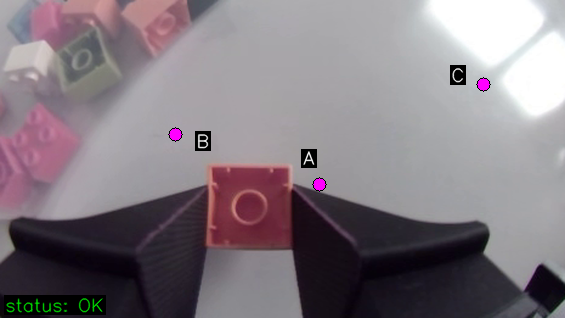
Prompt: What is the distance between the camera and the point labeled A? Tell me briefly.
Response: I'd say 136 millimeters.

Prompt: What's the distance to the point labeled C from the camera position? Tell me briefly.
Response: Roughly 164 millimeters.

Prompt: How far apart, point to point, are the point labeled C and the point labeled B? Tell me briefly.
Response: ~217 millimeters

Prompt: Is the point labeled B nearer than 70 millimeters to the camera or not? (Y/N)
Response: N.

